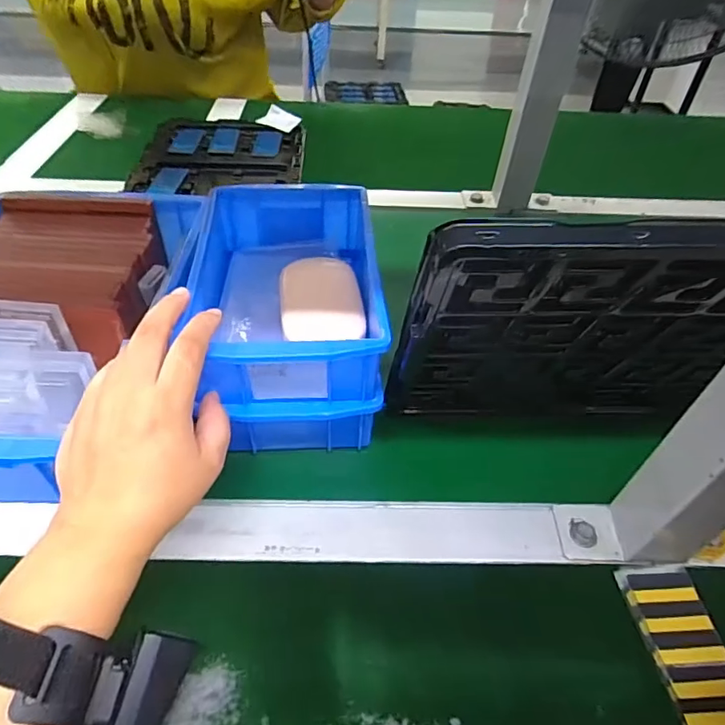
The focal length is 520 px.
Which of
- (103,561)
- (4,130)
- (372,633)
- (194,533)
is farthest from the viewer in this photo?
(4,130)

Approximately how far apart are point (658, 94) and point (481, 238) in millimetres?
2722

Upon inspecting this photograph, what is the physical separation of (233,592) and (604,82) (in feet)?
3.63

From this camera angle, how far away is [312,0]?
781 mm

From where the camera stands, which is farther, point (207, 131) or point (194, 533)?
point (207, 131)

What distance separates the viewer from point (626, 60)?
0.96m

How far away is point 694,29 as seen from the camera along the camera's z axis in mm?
1878

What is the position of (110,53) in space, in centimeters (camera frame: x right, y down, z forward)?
(-39.4, -48.4, 79.2)

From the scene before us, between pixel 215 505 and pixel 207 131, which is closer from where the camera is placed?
pixel 215 505

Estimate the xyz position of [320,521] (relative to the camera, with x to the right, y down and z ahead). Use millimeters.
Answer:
(-30, 110, 363)

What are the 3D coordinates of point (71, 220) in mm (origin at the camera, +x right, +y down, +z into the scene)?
(-272, -133, 478)

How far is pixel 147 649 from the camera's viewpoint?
26.4cm

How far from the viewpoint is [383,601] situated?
1.077ft

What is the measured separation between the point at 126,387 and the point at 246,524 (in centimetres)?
13.9

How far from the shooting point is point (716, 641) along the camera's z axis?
319 mm

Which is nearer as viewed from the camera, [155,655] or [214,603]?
[155,655]

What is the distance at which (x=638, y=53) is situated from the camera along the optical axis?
93.8 cm

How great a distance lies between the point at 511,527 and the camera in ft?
1.20

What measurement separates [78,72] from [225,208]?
607 millimetres

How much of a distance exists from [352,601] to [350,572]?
0.056ft

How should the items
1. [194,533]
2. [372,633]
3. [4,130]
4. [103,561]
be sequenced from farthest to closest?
[4,130]
[194,533]
[372,633]
[103,561]

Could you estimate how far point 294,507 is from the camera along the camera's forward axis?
1.219 ft

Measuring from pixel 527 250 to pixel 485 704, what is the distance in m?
0.25
